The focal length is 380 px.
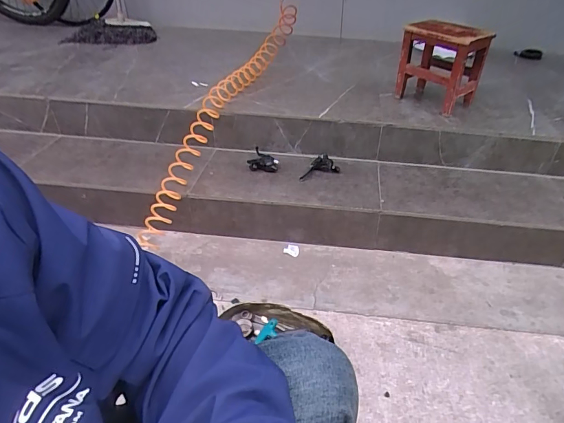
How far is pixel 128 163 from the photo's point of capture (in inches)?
55.82

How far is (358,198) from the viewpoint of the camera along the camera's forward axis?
119.3 centimetres

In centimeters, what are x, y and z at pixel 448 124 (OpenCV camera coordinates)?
(51.6, -27.0, 115.5)

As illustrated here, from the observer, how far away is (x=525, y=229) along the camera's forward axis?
102.1 centimetres

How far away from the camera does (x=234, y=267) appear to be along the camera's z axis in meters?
1.186

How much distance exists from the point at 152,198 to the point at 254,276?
1.312 ft

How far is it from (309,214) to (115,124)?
2.713 feet

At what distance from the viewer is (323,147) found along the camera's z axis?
1.352 meters

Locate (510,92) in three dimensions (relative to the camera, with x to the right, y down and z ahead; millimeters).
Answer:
(782, -407, 1262)

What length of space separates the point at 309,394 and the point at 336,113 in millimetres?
1144

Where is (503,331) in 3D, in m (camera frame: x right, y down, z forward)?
(0.567, 0.307, 0.939)

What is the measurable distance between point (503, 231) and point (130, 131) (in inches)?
51.84

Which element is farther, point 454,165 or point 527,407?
point 454,165

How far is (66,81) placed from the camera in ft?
5.308

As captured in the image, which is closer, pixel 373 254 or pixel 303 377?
pixel 303 377

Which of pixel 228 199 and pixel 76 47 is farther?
pixel 76 47

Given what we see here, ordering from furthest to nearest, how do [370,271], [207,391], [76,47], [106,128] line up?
[76,47] > [106,128] > [370,271] > [207,391]

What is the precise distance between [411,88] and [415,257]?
2.009 ft

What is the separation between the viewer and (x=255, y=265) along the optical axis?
1.191 metres

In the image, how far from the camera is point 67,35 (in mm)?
2166

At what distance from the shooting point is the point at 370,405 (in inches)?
32.68

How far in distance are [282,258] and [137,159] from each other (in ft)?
2.151

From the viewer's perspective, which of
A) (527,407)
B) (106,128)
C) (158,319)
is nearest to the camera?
(158,319)
